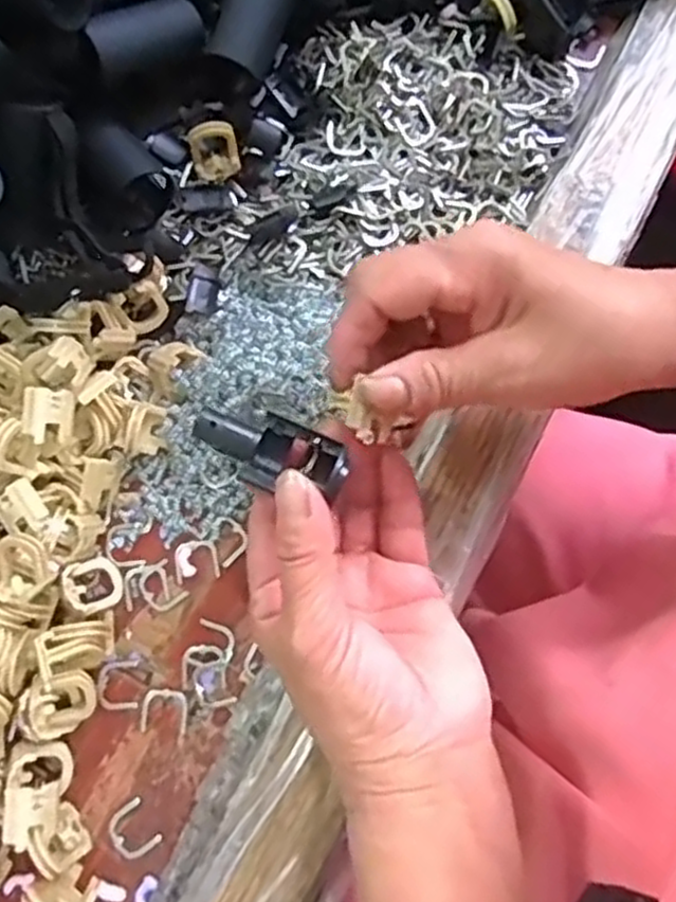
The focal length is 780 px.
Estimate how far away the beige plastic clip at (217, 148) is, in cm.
36.1
